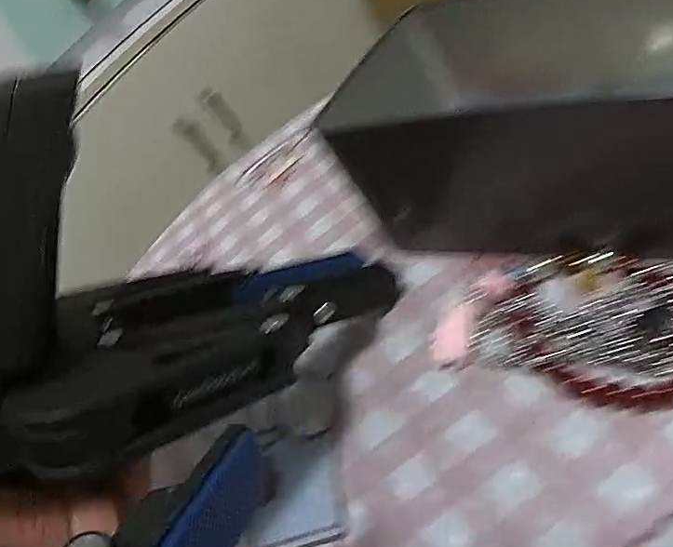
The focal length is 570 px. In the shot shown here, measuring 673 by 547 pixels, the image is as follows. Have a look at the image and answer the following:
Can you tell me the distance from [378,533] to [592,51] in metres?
0.162

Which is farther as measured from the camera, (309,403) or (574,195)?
(309,403)

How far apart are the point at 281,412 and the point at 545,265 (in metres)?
0.115

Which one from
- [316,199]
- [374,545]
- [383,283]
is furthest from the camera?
[316,199]

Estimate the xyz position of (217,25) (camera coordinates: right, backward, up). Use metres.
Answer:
(-0.214, -0.874, 0.398)

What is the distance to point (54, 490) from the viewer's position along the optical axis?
0.478 feet

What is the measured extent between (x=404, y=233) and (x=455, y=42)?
7.9 centimetres

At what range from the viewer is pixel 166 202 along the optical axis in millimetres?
836

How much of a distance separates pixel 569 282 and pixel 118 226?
2.344ft

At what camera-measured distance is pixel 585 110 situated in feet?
0.458

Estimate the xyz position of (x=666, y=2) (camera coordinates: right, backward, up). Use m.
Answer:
(0.103, -0.151, 0.092)

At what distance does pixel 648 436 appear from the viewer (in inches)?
5.39

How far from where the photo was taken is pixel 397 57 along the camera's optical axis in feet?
0.721

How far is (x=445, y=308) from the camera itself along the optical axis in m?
0.210

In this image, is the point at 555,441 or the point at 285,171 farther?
the point at 285,171

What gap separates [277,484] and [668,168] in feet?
0.549

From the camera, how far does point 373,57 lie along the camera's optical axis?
0.229 metres

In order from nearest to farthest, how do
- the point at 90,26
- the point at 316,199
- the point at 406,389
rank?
the point at 406,389, the point at 316,199, the point at 90,26

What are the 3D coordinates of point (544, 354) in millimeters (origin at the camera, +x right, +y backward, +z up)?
(65, -171, -26)

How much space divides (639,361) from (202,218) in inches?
11.31

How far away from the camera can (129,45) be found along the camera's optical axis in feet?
2.543

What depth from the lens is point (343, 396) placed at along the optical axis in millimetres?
209

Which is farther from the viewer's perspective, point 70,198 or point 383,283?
point 70,198
